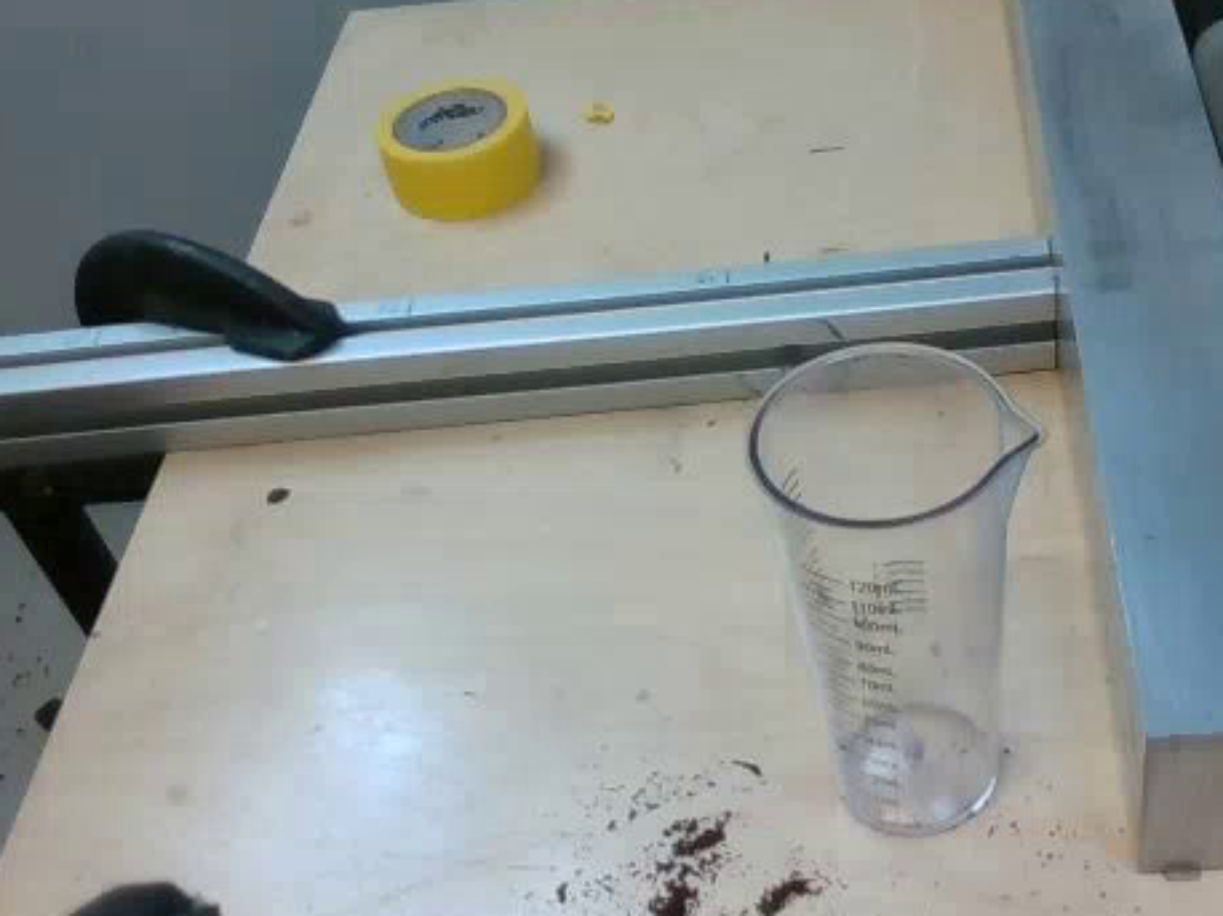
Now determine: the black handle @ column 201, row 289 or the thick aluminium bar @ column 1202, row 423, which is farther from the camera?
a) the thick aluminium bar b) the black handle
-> b) the black handle
